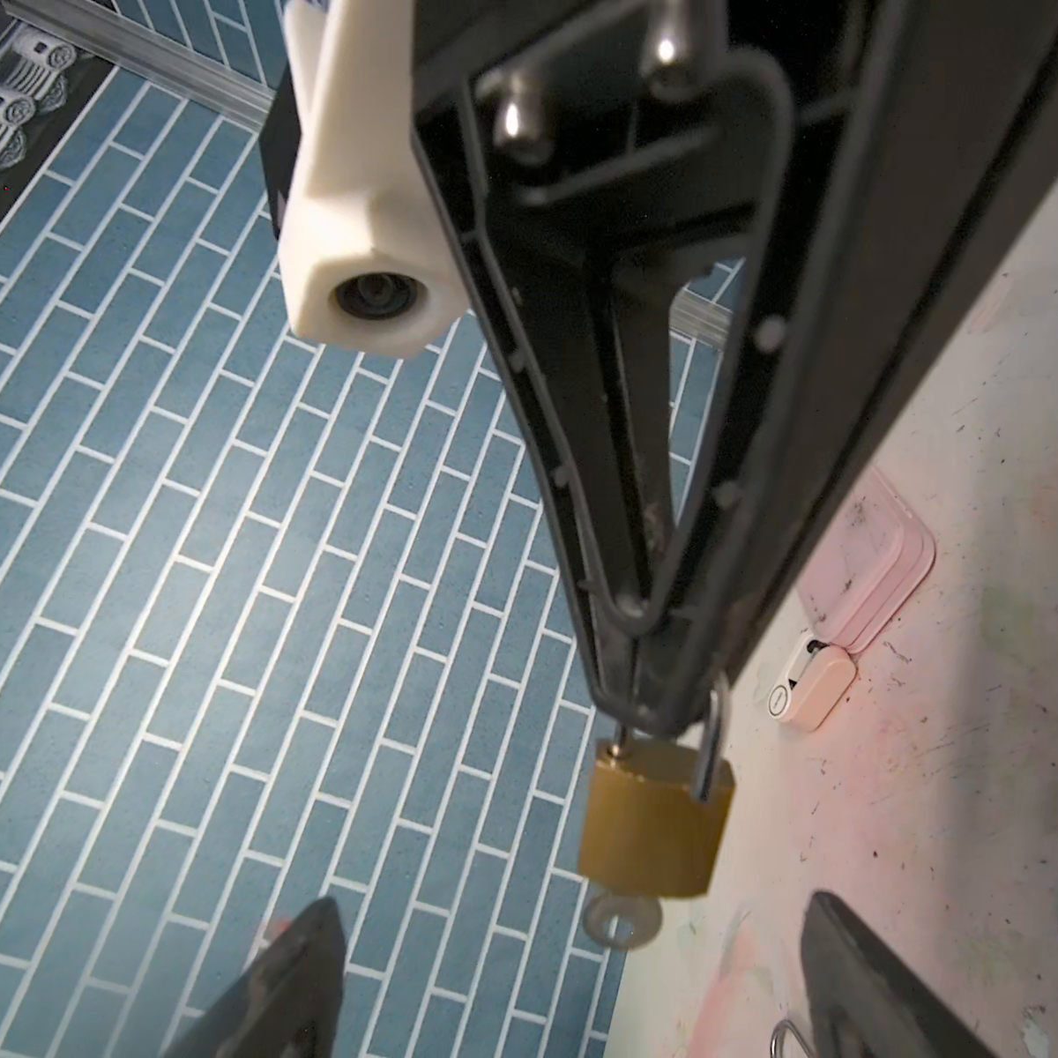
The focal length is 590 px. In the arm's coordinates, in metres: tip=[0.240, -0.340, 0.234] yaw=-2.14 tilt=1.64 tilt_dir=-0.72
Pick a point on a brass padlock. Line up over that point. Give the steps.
Brass padlock: pixel (655, 830)
Where the gripper would land: right of the image
Offset right in the image ≈ 0.023 m (measured parallel to the ground, though from here the point appears left of the landing spot)
Offset up in the image ≈ -0.005 m
Image right, in the arm's axes = (cos(yaw), sin(yaw)) = (cos(-2.14), sin(-2.14)) = (-0.539, -0.842)
Image up, in the arm's axes = (-sin(yaw), cos(yaw)) = (0.842, -0.539)
Move = offset right × image right + offset up × image up = 0.023 × (-0.539, -0.842) + (-0.005) × (0.842, -0.539) = (-0.017, -0.017) m
Goal = tip + move = (0.240, -0.340) + (-0.017, -0.017) = (0.223, -0.357) m
Length of the move = √((-0.017)² + (-0.017)²) = 0.024 m
Lined up already (within 0.02 m)? 0.024 ≥ 0.02, so no
